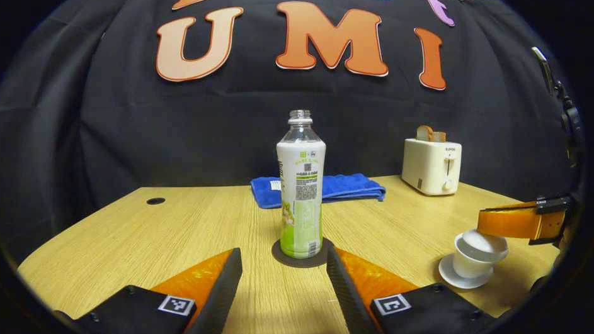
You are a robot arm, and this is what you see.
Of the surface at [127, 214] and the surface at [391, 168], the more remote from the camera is the surface at [391, 168].
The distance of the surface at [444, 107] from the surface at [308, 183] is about 27 inches.
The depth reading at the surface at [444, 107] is 22 inches.
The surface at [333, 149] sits 24 inches from the camera.
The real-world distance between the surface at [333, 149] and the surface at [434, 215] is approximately 14 inches.
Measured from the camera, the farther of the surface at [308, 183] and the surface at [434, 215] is the surface at [434, 215].
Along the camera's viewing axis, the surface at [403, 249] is 9 inches out.
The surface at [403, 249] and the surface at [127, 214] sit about 21 inches from each other.
